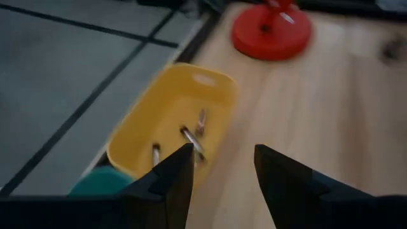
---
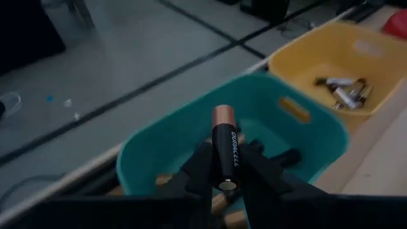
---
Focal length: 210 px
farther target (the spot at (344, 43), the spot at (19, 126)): The spot at (19, 126).
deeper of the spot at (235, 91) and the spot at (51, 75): The spot at (51, 75).
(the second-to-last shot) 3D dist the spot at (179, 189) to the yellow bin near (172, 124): 21 cm.
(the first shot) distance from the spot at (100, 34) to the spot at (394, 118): 219 cm.
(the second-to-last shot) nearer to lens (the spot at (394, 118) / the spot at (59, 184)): The spot at (394, 118).
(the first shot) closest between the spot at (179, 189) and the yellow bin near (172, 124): The spot at (179, 189).
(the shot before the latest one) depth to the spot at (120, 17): 204 cm.
